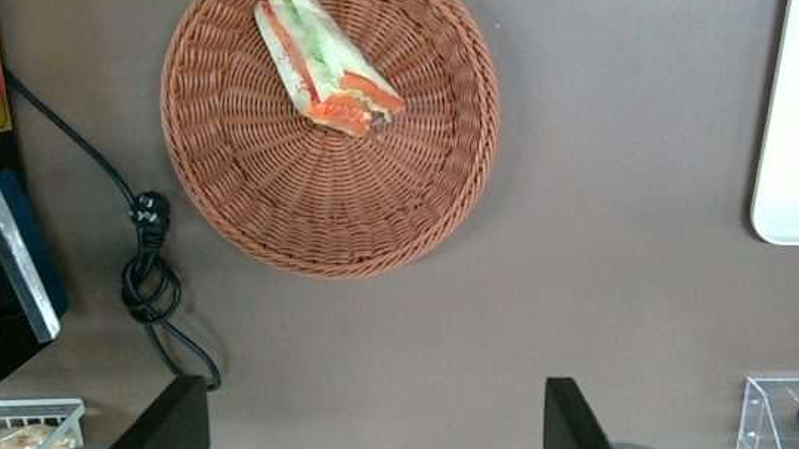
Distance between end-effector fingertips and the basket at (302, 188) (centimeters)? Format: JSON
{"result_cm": 40.9}
